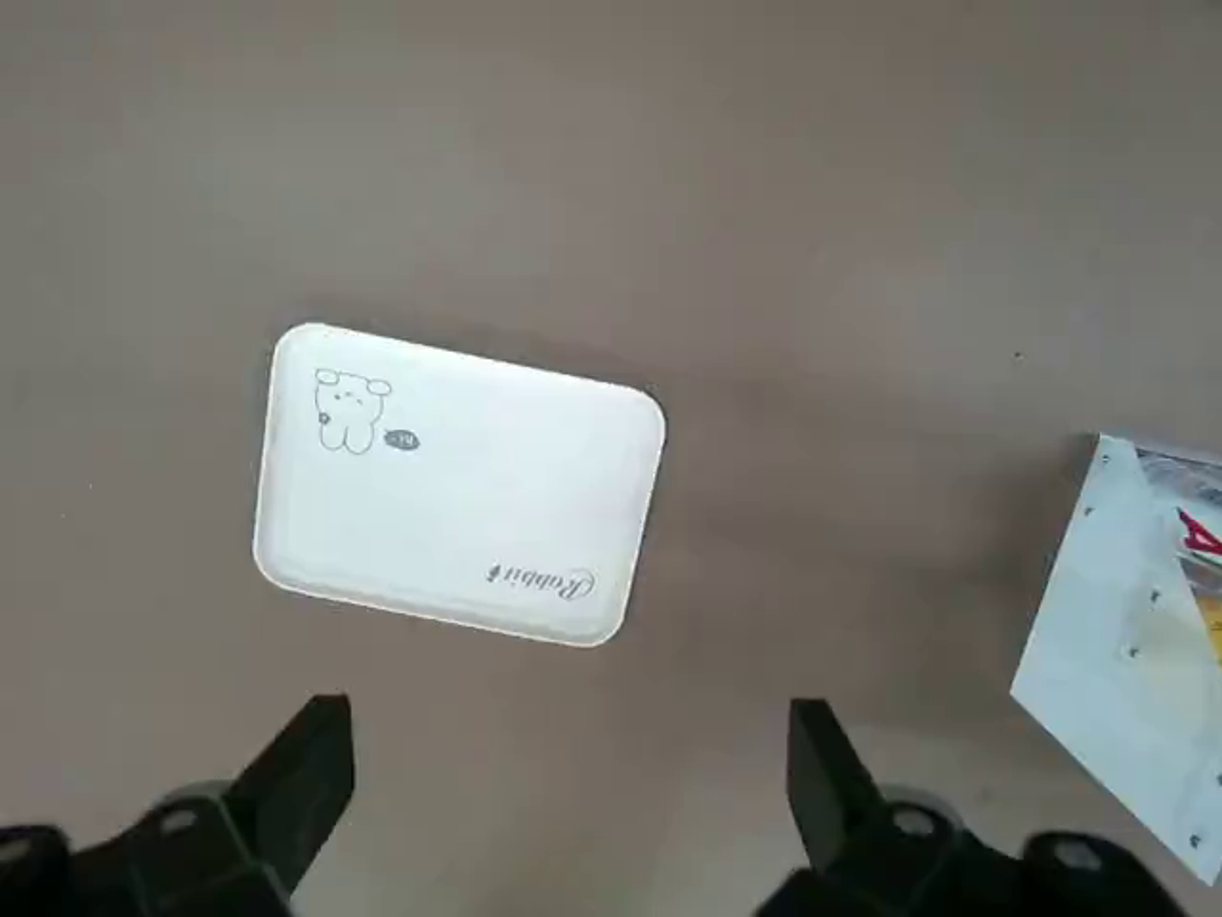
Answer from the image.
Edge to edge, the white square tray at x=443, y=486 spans 22.1 cm.
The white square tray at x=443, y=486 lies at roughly 59.9 cm from the camera.
